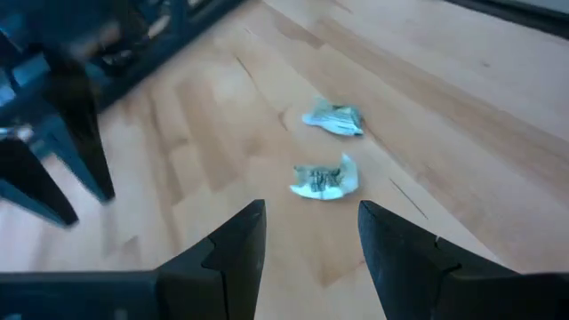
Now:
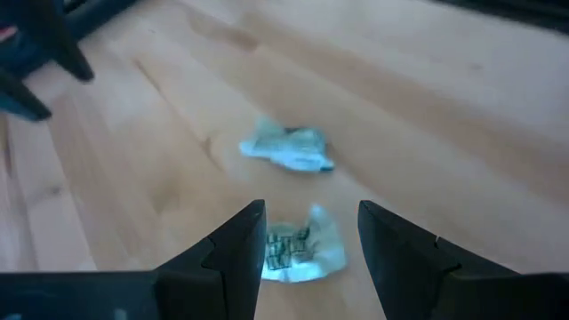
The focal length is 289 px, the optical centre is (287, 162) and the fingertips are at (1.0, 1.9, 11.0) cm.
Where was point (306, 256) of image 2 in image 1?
[335, 183]
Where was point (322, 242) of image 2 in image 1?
[346, 176]
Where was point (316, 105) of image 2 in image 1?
[358, 91]
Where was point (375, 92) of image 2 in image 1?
[403, 83]
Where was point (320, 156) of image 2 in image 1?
[354, 126]
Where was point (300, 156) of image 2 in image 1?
[340, 125]
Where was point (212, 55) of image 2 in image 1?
[289, 51]
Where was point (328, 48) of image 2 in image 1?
[375, 48]
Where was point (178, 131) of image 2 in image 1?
[262, 106]
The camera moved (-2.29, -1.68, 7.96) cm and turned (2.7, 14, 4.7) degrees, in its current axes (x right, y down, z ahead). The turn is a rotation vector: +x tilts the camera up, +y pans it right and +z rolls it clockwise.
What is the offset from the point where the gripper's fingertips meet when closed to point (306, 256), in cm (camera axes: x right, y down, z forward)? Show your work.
In image 1: (335, 183)
Lens distortion: small
Corrected for the turn = (335, 183) rotated by (-2.7, -14, -4.7) degrees = (266, 195)
Disparity in y = 195 - 256 = -61 px
Pixels from centre = 195 - 162 = 33 px
Depth = (focal length × move down - pixels from centre × move ahead) / disparity = (289 × (-1.68) - 33 × 7.96) / (-61) = (-485.52 - 262.68) / (-61) = -748.2 / (-61) = 12.3 cm
Right of the camera = (x - centre x) × depth / focal length = (306 - 287) × 12.3 / 289 = 0.8 cm
Down from the camera = (y - centre y) × depth / focal length = (256 - 162) × 12.3 / 289 = 4.0 cm
Offset = (right, down, depth) - fingertips = (0.8, 4.0, 12.3) - (1.0, 1.9, 11.0) = (-0.2, 2.1, 1.3) cm
Is that point where the fingertips would close? no
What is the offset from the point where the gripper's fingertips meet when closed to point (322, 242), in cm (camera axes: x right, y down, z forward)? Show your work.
In image 1: (346, 176)
Lens distortion: small
Corrected for the turn = (346, 176) rotated by (-2.7, -14, -4.7) degrees = (276, 187)
Disparity in y = 187 - 242 = -55 px
Pixels from centre = 187 - 162 = 25 px
Depth = (focal length × move down - pixels from centre × move ahead) / disparity = (289 × (-1.68) - 25 × 7.96) / (-55) = (-485.52 - 199) / (-55) = -684.52 / (-55) = 12.4 cm
Right of the camera = (x - centre x) × depth / focal length = (322 - 287) × 12.4 / 289 = 1.5 cm
Down from the camera = (y - centre y) × depth / focal length = (242 - 162) × 12.4 / 289 = 3.4 cm
Offset = (right, down, depth) - fingertips = (1.5, 3.4, 12.4) - (1.0, 1.9, 11.0) = (0.5, 1.5, 1.4) cm
Is that point where the fingertips would close? no
